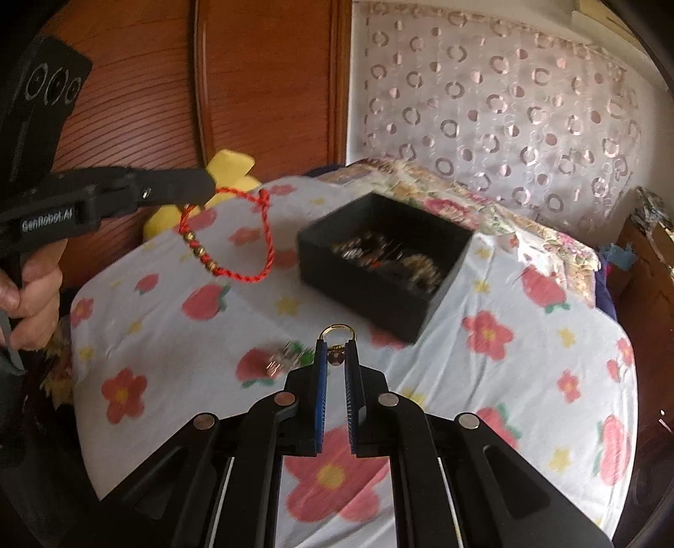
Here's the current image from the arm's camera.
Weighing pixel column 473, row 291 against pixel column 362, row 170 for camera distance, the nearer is pixel column 473, row 291.
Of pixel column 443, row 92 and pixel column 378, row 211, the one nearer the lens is pixel column 378, row 211.
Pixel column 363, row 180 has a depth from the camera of 108.2 cm.
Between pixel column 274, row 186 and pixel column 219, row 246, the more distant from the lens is pixel column 274, row 186.
